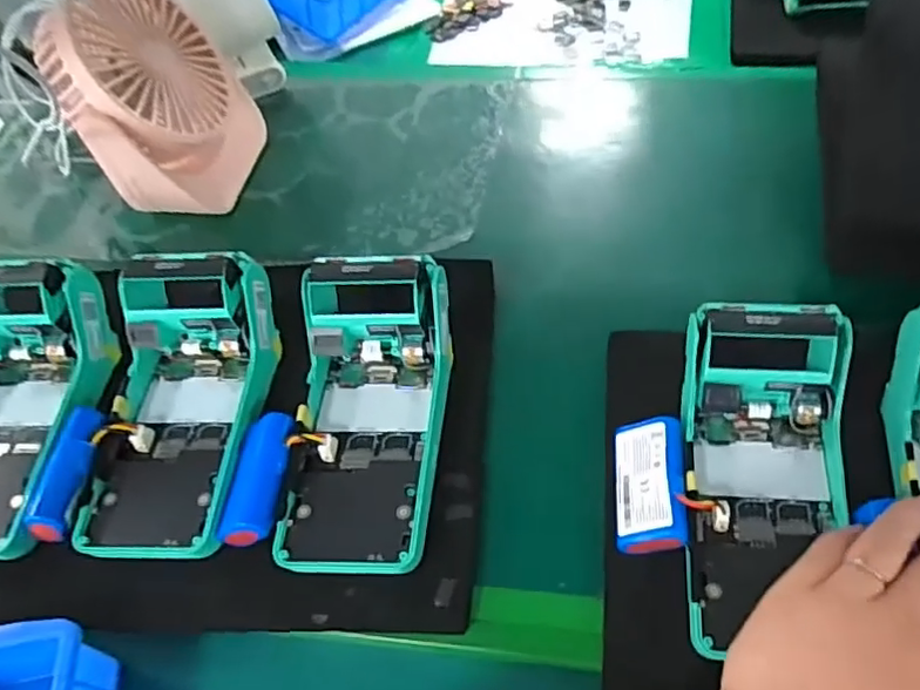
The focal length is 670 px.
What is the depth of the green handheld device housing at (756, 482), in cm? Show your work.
Edges: (727, 303), (718, 660)
True size: about 16.8 cm
Apparent size = sqrt((727 - 718)^2 + (660 - 303)^2) = 357 px
Distance = focal length * true size / apparent size = 670 * 16.8 / 357 = 31.5 cm
